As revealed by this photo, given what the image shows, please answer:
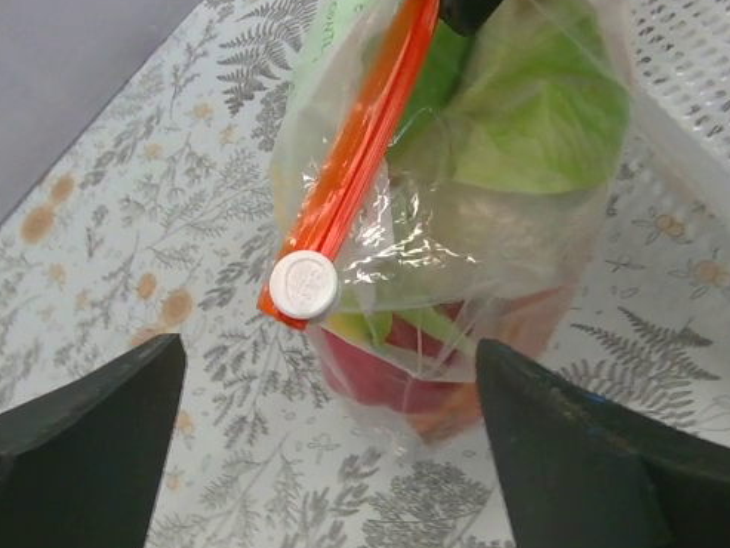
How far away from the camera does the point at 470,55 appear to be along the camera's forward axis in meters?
0.161

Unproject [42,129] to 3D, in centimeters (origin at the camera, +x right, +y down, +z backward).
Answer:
(-32.1, -14.4, -55.8)

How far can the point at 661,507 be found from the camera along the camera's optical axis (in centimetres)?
6.6

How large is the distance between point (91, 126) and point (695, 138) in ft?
1.690

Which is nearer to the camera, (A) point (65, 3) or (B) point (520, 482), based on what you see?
(B) point (520, 482)

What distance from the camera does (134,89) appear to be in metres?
0.557

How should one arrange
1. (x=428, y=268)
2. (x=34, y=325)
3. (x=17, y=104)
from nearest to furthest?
1. (x=428, y=268)
2. (x=34, y=325)
3. (x=17, y=104)

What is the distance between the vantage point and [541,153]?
0.529ft

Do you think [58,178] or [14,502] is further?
[58,178]

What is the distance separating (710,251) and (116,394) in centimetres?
33.9

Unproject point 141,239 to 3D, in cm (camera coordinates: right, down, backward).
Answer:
(-19.0, -3.0, -48.4)

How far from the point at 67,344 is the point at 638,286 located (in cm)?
43.0

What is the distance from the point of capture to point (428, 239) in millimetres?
151

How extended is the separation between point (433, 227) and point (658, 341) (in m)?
0.235

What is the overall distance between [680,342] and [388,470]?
18.0 cm

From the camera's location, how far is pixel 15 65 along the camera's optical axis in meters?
0.507

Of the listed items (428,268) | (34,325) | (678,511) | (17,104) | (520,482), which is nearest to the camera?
(678,511)

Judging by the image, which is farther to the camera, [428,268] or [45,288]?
[45,288]

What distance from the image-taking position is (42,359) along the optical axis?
1.559ft

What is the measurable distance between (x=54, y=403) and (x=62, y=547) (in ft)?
0.075

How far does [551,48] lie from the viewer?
165 millimetres

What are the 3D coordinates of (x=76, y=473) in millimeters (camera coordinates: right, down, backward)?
(-44, 30, -85)

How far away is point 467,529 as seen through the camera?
0.327 meters
